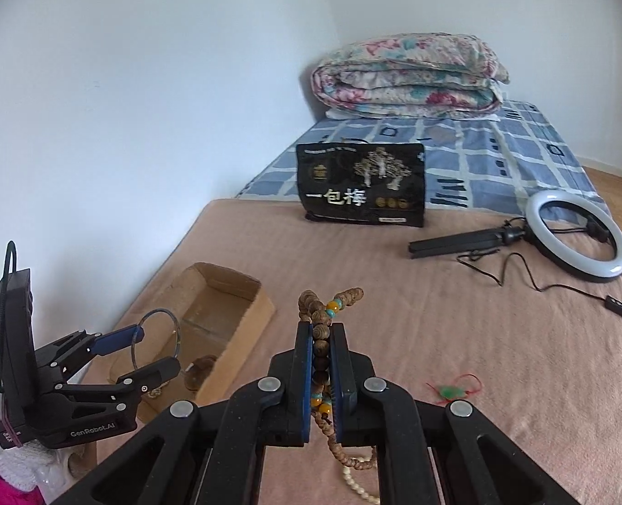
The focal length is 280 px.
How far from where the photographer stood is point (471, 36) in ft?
2.111

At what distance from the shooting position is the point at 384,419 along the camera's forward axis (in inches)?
2.37

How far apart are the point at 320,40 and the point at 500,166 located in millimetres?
998

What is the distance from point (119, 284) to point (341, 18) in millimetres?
1523

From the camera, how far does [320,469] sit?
243 millimetres

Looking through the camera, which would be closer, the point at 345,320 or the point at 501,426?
the point at 501,426

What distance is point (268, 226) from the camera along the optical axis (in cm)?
58.9

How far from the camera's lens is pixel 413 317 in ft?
1.178

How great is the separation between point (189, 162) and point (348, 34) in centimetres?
116.0

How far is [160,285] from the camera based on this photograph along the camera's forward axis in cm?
54.0

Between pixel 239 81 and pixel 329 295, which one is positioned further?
pixel 239 81

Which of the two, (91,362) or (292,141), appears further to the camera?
(292,141)

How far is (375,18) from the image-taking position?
1.022 meters

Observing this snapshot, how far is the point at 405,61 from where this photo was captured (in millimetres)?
762

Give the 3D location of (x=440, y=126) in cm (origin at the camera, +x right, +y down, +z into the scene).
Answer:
(44.2, -43.2, 82.2)

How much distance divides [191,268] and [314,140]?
0.697 metres

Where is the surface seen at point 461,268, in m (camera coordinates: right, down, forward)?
(0.234, 0.025, 0.394)
